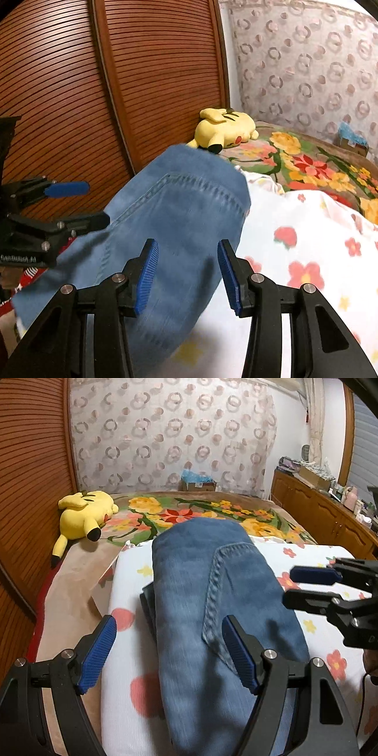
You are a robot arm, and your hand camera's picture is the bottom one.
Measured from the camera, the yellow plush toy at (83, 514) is 625 mm away.
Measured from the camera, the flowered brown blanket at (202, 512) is 1033 mm away.
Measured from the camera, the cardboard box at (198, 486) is 1631 mm away.
